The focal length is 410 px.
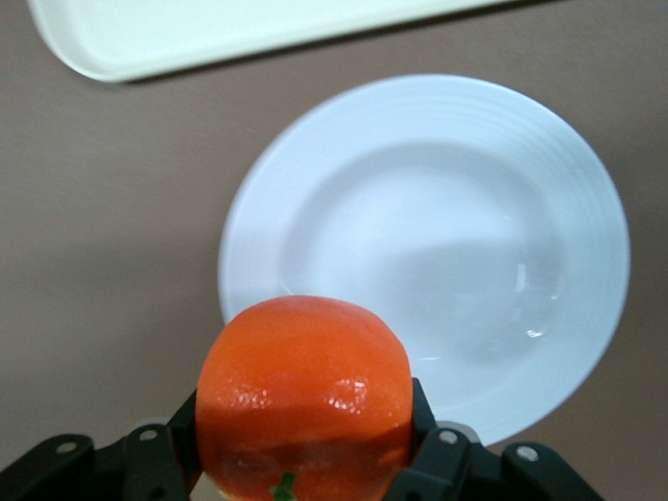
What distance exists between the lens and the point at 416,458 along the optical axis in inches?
3.91

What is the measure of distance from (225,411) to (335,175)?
13.4cm

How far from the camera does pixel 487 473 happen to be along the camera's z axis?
104mm

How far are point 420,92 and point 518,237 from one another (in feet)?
0.321

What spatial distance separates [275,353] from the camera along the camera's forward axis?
12.2 cm

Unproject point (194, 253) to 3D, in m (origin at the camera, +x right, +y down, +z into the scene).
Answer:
(-0.089, -0.001, 0.252)

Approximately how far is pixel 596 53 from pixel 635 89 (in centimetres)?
2.9

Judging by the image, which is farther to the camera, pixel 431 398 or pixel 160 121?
pixel 431 398

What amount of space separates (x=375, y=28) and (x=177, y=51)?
0.352ft

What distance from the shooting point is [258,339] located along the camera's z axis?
0.414ft

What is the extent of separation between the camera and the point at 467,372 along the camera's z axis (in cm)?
25.0

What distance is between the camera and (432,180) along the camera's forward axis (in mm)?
224

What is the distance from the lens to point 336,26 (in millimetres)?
212

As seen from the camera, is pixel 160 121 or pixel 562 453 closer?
pixel 160 121

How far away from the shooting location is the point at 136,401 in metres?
0.280

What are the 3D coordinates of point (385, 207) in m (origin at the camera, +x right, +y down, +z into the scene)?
(0.027, -0.027, 0.230)

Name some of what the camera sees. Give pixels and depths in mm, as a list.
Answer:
- plate (438, 240): 236 mm
- orange (303, 391): 116 mm
